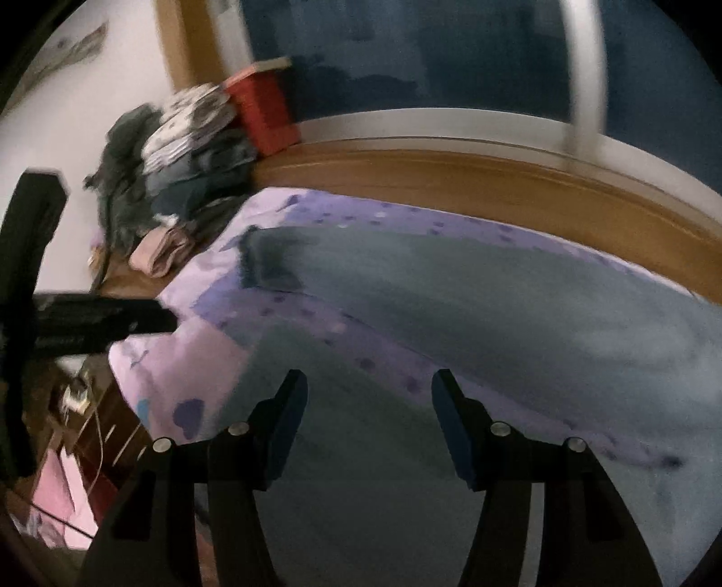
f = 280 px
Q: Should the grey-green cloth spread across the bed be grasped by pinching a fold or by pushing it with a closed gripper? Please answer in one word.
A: Pinching
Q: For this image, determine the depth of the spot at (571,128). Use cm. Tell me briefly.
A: The camera is 26.0 centimetres from the spot at (571,128).
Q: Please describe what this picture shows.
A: The picture shows black gripper fingers above a bed with a purple and pink patterned sheet and grey-green fabric, with a pile of folded clothes and a red container beside a wood-trimmed window.
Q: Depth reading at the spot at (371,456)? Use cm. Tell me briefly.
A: Depth: 16.1 centimetres.
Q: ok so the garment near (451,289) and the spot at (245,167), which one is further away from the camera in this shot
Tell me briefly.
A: The spot at (245,167) sits farther back.
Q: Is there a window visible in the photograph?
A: Yes, there is.
